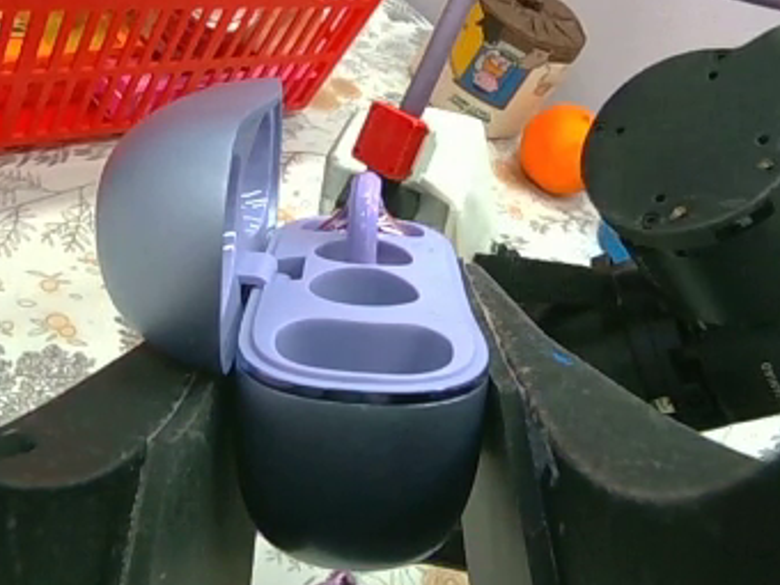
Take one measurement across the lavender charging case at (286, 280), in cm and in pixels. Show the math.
Physical size ≈ 5.5 cm
Opposite edges: (174, 104), (448, 533)
Size in the image = sqrt((448 - 174)^2 + (533 - 104)^2) = 509 px
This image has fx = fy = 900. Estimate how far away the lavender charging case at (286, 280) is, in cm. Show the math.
Depth = focal length * physical size / size in the image = 900 * 5.5 / 509 = 9.7 cm
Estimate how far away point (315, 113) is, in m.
0.709
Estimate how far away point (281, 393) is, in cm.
9.0
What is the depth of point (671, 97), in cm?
22.8
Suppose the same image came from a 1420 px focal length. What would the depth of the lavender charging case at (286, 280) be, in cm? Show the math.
Depth = focal length * physical size / size in the image = 1420 * 5.5 / 509 = 15.3 cm
